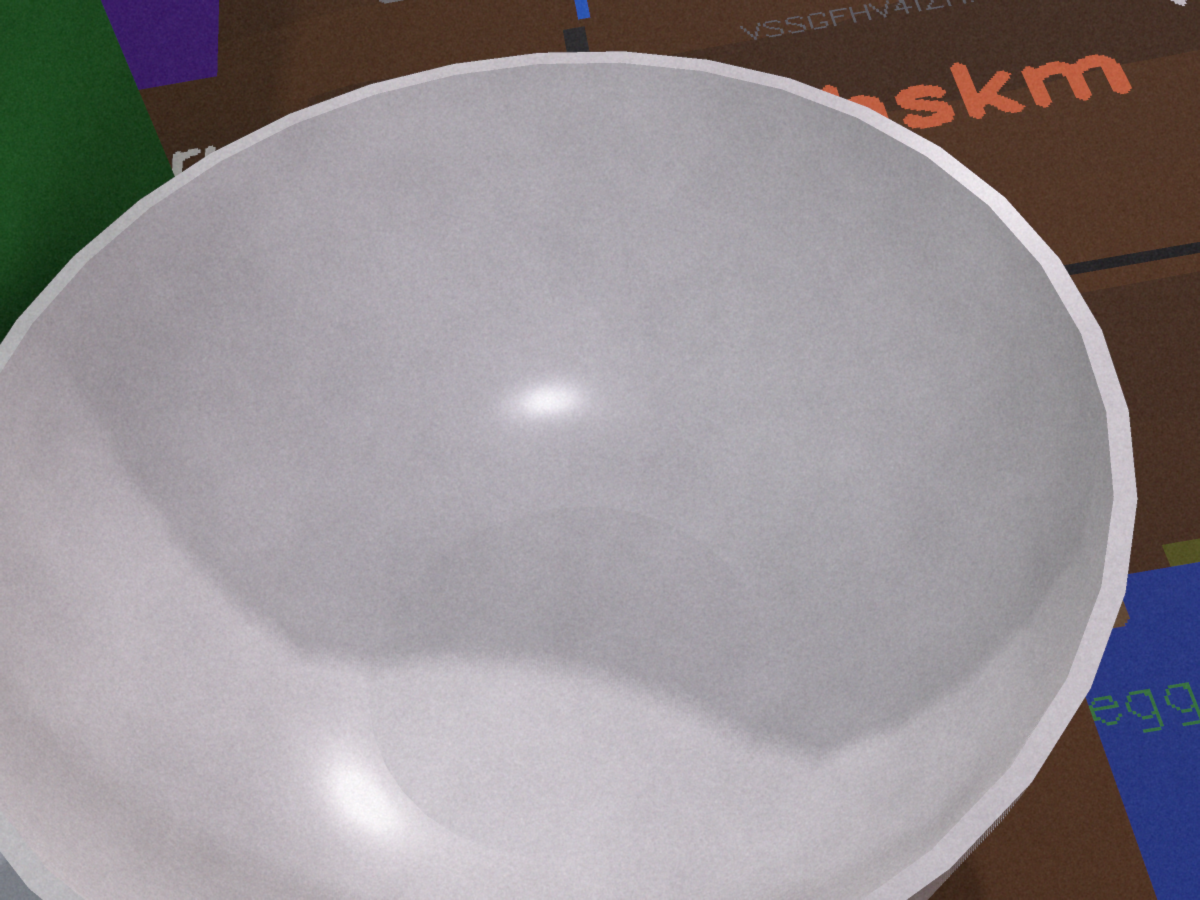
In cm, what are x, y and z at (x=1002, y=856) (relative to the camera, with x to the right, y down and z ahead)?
(6.4, 6.4, 26.4)

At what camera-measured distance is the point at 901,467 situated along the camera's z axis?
0.283 metres

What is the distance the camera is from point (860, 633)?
0.280 metres

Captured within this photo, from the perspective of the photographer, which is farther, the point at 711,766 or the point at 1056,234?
the point at 1056,234

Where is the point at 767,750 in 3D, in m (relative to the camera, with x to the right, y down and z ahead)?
(0.027, 0.049, 0.275)

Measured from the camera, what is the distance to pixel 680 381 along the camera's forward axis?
0.311 meters

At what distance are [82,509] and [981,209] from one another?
15.2cm

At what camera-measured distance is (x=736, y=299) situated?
0.995ft

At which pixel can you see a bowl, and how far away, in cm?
(551, 504), 31.1 cm

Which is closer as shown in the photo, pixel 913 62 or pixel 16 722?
pixel 16 722

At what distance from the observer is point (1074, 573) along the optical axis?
0.763 feet

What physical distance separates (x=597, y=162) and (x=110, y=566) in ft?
0.361

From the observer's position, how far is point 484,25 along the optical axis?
0.409 meters

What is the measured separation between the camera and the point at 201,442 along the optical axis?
294mm

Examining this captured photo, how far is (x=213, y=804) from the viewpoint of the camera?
26.3 cm

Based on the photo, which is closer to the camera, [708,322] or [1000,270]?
[1000,270]

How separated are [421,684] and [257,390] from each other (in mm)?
61

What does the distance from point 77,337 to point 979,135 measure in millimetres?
198
